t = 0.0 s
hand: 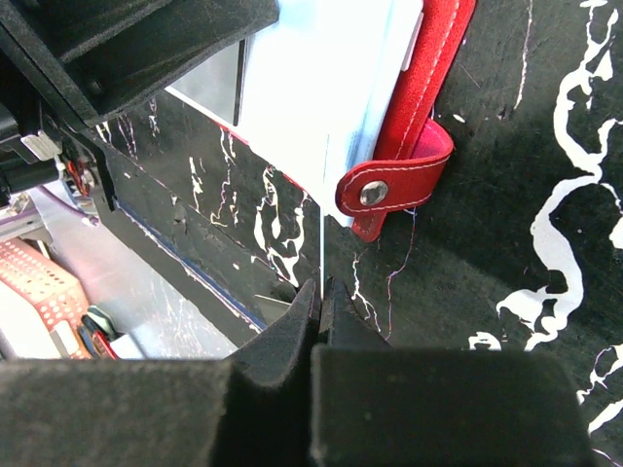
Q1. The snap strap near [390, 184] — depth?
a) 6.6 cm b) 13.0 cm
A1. b) 13.0 cm

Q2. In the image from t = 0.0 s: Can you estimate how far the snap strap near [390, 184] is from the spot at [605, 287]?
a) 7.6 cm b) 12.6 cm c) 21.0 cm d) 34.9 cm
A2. a) 7.6 cm

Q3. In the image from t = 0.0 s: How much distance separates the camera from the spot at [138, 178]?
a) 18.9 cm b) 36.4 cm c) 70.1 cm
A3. b) 36.4 cm

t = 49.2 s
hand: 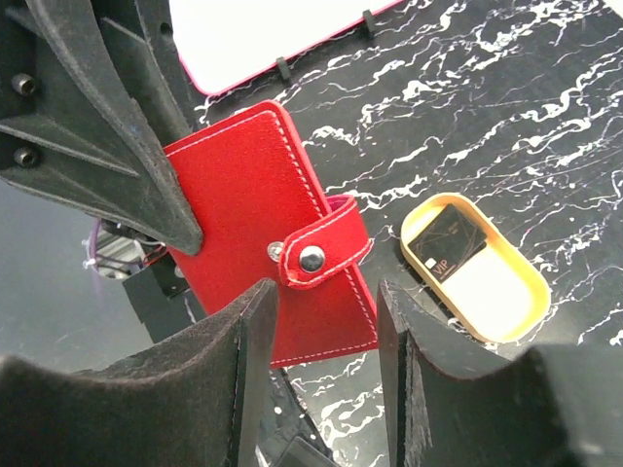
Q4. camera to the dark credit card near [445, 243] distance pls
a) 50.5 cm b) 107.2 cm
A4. a) 50.5 cm

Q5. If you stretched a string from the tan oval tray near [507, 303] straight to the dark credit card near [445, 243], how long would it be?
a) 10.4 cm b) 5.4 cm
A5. a) 10.4 cm

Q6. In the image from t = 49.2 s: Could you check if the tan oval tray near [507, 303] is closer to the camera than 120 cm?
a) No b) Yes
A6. b) Yes

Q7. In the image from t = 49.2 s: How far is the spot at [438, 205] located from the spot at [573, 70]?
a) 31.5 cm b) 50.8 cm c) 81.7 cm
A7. a) 31.5 cm

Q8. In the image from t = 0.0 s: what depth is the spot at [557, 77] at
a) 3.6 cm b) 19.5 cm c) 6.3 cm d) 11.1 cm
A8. d) 11.1 cm

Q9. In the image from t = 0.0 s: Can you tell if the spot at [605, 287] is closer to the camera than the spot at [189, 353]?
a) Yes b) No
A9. a) Yes

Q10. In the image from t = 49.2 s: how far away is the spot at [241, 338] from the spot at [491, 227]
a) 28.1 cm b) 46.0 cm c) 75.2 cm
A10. b) 46.0 cm

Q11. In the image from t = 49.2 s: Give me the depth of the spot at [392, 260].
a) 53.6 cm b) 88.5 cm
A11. a) 53.6 cm

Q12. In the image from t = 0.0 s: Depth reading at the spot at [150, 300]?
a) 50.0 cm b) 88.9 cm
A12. a) 50.0 cm

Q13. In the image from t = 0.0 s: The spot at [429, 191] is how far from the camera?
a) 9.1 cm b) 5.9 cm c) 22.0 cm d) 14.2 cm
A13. d) 14.2 cm

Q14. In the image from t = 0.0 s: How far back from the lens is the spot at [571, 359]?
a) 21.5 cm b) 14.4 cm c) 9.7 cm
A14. b) 14.4 cm

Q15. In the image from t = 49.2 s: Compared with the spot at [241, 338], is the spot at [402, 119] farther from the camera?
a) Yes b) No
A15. a) Yes

